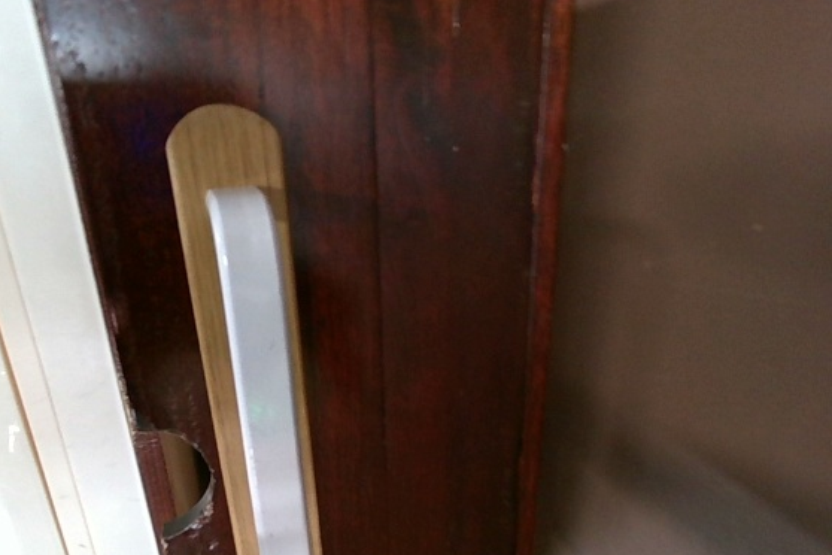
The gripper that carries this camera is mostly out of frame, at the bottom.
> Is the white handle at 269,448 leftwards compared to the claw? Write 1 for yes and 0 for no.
1
